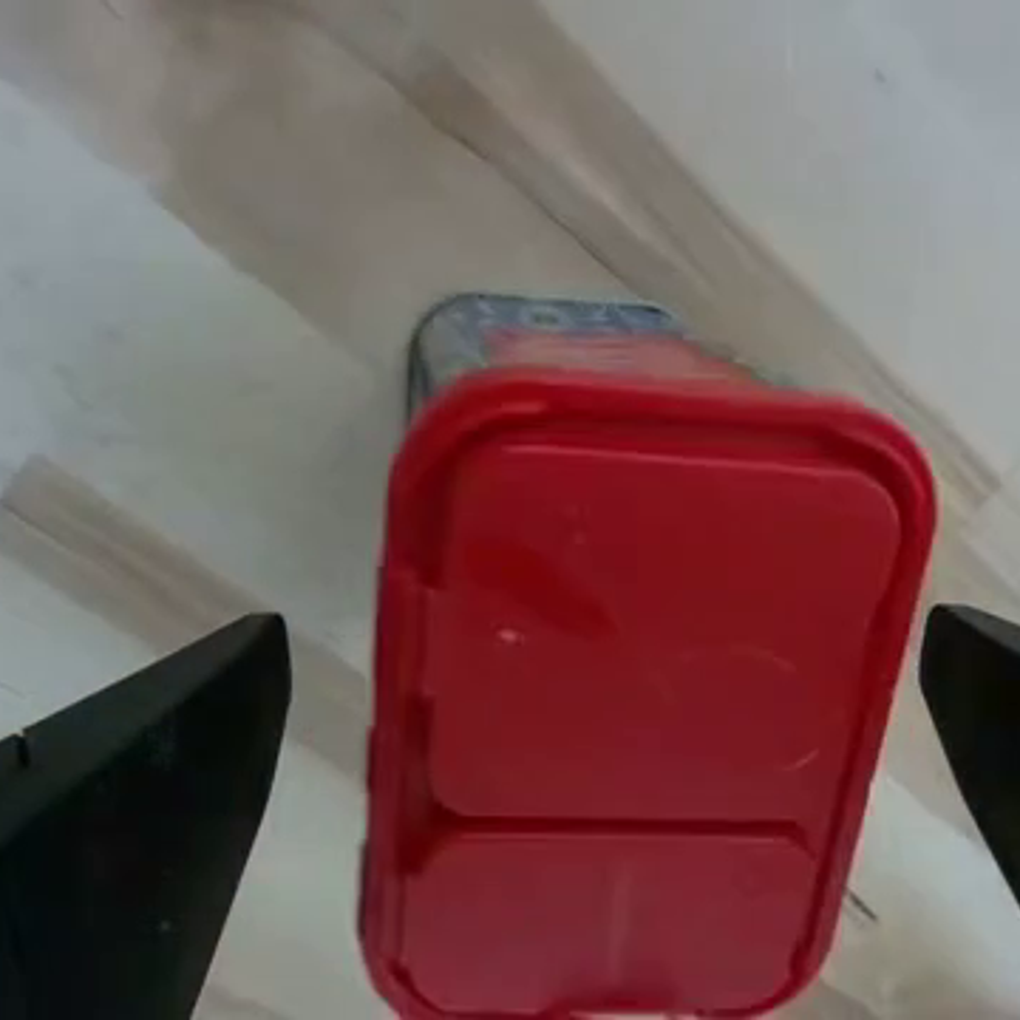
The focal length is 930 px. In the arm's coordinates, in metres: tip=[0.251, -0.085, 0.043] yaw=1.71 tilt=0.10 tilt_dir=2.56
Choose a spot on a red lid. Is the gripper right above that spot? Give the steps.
Red lid: at (630, 681)
Where the gripper would land: (631, 658)
Offset right in the picture ≈ -0.004 m
Offset up in the picture ≈ 0.012 m (measured parallel to the ground, though from here the point appears below the landing spot)
Picture right, in the arm's axes = (cos(yaw), sin(yaw)) = (cos(1.71), sin(1.71)) = (-0.139, 0.990)
Picture up, in the arm's axes = (-sin(yaw), cos(yaw)) = (-0.990, -0.139)
Move = offset right * picture right + offset up * picture up = -0.004 * (-0.139, 0.990) + 0.012 * (-0.990, -0.139) = (-0.011, -0.006) m
Target = tip + move = (0.251, -0.085) + (-0.011, -0.006) = (0.240, -0.091) m
Length of the move = sqrt((-0.011)^2 + (-0.006)^2) = 0.013 m
Lined up (within 0.02 m)? 0.013 < 0.02, so yes
